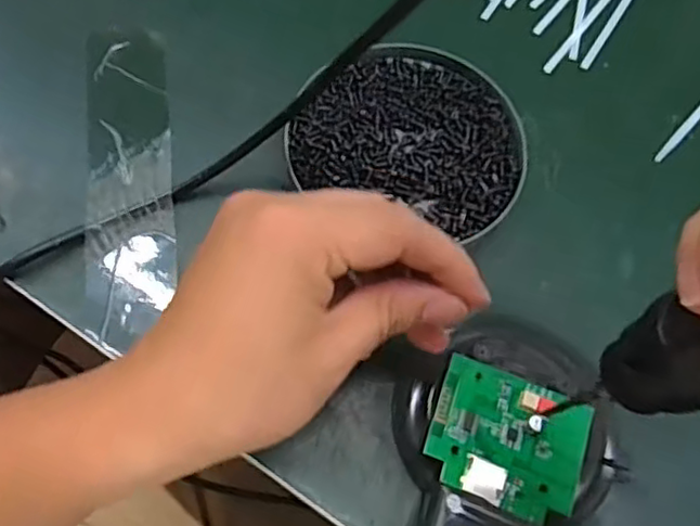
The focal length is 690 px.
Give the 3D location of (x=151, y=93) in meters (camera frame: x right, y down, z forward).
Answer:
(-0.107, -0.091, 0.355)

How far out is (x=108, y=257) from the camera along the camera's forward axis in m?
0.322

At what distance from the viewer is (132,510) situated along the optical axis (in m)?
0.443

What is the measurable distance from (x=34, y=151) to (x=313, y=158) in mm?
147

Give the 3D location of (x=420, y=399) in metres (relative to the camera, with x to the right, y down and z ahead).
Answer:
(0.028, 0.058, 0.313)

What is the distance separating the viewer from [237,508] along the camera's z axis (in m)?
0.913

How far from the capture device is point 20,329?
1.439 ft

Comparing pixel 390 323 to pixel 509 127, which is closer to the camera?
pixel 390 323

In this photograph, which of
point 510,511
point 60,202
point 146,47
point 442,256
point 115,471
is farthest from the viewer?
point 146,47

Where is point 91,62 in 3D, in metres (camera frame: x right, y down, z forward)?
(-0.142, -0.111, 0.357)

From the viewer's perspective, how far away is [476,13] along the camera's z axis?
1.301ft

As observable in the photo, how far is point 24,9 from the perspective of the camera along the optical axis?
0.362m

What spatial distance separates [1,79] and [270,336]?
238 mm

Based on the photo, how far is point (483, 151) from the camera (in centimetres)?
34.6

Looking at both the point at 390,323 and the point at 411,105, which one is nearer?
the point at 390,323

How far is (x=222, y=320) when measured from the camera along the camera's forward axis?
0.227 m

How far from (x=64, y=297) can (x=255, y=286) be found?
0.137m

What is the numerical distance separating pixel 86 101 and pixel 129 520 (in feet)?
0.883

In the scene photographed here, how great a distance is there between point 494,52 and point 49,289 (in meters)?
0.266

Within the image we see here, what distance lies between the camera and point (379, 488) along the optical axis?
307mm

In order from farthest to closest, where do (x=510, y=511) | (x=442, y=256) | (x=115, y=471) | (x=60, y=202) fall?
(x=60, y=202)
(x=510, y=511)
(x=442, y=256)
(x=115, y=471)

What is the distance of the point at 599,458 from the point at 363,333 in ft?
0.415

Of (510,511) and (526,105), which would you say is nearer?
(510,511)
